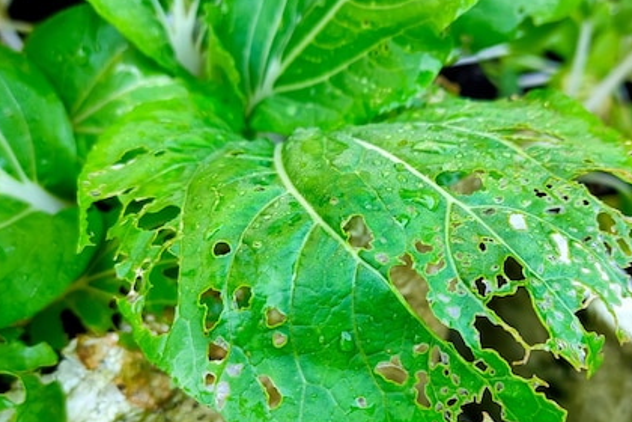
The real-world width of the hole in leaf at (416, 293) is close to 0.9 centimeters.
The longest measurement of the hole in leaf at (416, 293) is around 2.7 centimeters.
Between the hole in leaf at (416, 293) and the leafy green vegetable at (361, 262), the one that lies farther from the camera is the hole in leaf.
